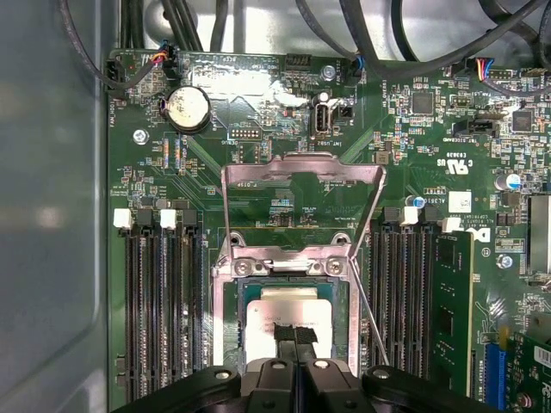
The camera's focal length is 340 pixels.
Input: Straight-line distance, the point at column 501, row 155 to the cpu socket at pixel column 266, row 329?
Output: 15.9 centimetres.
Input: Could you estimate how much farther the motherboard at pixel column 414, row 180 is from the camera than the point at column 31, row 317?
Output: 6.9 centimetres.
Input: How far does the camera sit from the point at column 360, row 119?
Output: 18.0 centimetres.
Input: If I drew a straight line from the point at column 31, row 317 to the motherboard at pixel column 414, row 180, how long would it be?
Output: 18.0 centimetres.
